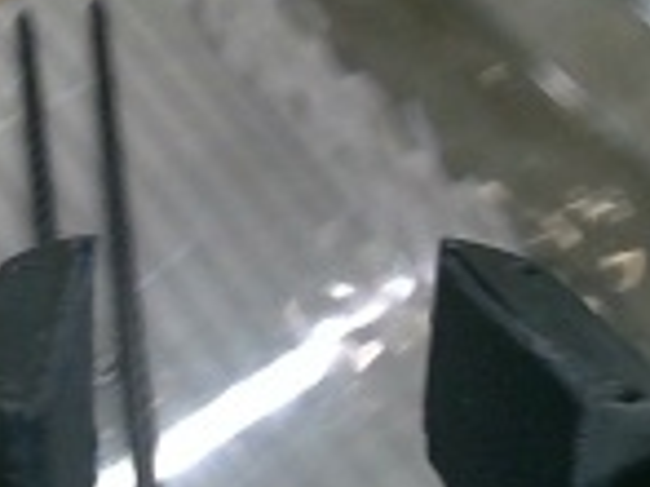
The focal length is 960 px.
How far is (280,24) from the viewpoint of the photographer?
0.251 meters

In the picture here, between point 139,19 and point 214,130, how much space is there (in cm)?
4.3

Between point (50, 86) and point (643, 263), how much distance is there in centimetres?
15.2

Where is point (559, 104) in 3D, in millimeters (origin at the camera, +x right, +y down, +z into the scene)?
(39, -24, 171)

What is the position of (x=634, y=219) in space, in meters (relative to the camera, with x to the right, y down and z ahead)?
(0.051, -0.004, 0.170)

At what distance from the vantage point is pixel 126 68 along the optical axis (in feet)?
0.828

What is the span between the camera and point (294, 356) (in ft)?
0.713

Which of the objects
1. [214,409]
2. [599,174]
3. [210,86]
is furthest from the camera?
[210,86]

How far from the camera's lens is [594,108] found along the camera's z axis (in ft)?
0.672

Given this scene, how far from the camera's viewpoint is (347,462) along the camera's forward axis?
0.679 feet

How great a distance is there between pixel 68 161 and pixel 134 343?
2.09 inches

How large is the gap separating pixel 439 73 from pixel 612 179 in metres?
0.041

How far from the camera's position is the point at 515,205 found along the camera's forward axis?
192 mm

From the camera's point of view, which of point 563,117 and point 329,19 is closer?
point 563,117

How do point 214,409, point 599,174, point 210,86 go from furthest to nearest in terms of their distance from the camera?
point 210,86 > point 214,409 > point 599,174

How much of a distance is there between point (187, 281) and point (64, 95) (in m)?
0.064

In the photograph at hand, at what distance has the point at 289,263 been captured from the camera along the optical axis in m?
0.230

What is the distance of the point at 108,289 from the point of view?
0.218 meters

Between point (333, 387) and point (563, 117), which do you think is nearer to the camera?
point (563, 117)

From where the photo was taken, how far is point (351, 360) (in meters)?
0.220

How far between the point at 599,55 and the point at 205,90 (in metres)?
0.101

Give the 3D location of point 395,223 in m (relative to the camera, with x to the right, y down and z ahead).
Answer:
(0.016, -0.005, 0.233)
